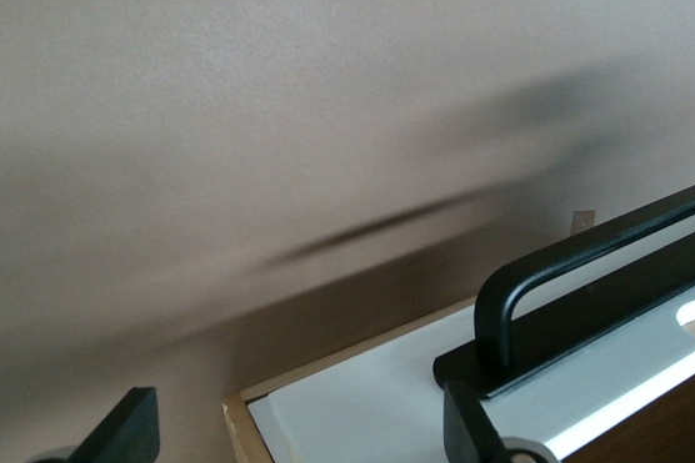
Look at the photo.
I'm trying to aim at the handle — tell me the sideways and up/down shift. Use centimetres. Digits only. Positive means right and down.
(+10.4, -3.2)
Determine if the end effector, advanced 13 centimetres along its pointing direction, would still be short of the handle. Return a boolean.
False
